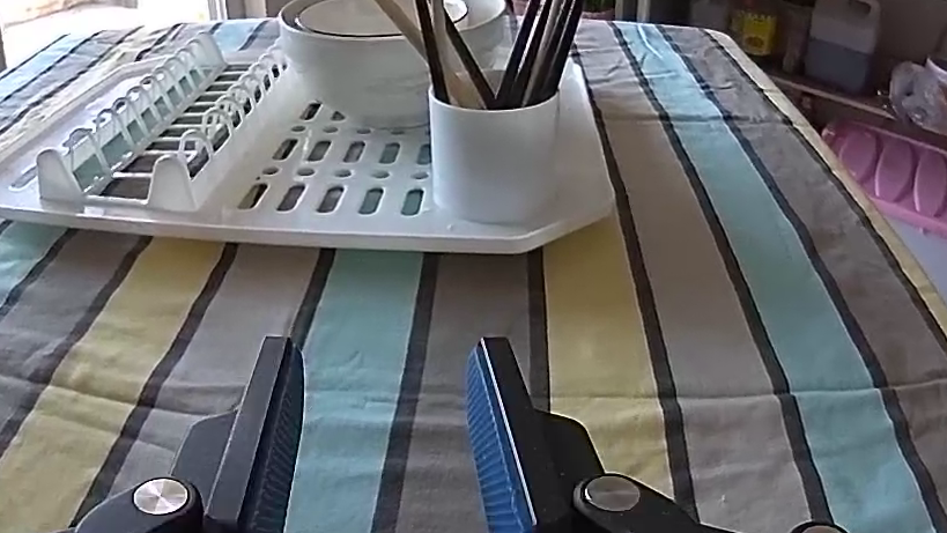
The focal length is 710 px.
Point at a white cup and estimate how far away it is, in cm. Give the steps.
Position in the image: (489, 160)
Endpoints: (431, 157), (555, 160)
Size in the image = √((555 − 431)² + (160 − 157)²) = 124 px
Physical size ≈ 6.3 cm
Depth = focal length × physical size / size in the image = 710 × 6.3 / 124 = 36.1 cm
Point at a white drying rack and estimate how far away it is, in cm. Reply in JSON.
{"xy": [258, 180], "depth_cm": 42.6}
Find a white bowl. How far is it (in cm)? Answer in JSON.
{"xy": [355, 66], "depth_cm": 43.3}
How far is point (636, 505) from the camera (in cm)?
7.5
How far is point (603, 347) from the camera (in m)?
0.291
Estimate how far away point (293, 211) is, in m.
0.388
